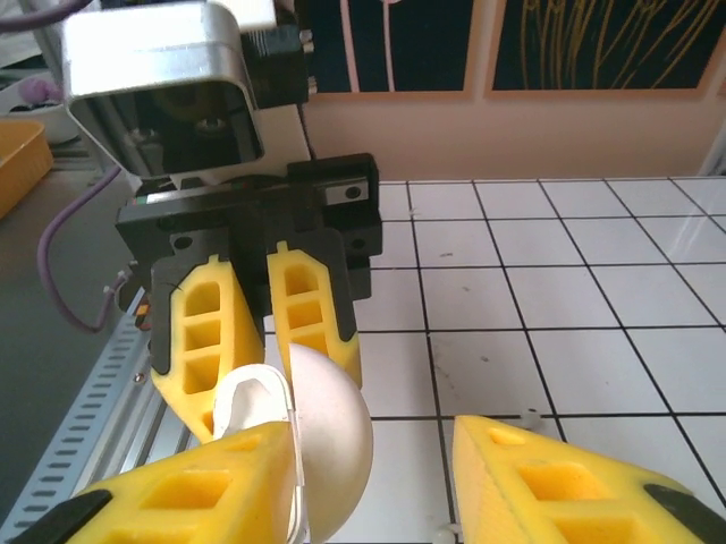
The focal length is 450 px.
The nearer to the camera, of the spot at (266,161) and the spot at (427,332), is the spot at (266,161).
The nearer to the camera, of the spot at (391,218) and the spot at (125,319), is the spot at (125,319).
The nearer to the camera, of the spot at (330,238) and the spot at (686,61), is the spot at (330,238).
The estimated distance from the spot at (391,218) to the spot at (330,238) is 0.47 m.
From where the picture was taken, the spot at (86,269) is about 0.55 m away.
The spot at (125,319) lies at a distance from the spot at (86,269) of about 0.12 m.
